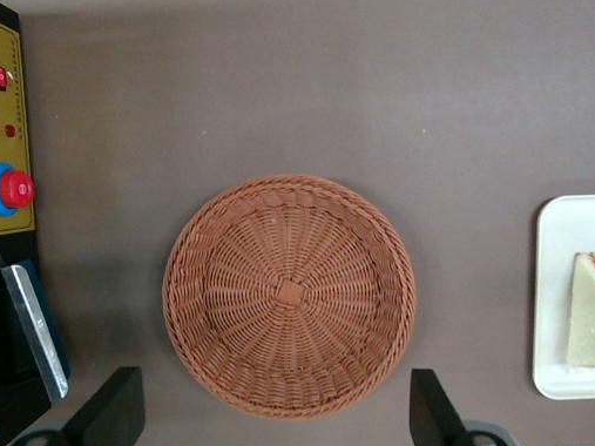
How far is the reddish-brown wicker basket at (286, 294) from me, looking through this camera? (Unit: centimeters) No need to be exact.
Answer:
57 cm
Say whether the red button at (0, 187) sits closer to the lens than the spot at (134, 216) does.
Answer:
Yes
what is distance between the reddish-brown wicker basket at (286, 294) and the red button at (0, 187)
(Unit: centimeters) No need to be exact.
Answer:
33 cm
The spot at (470, 297): less than 34 cm from camera?
Answer:
No
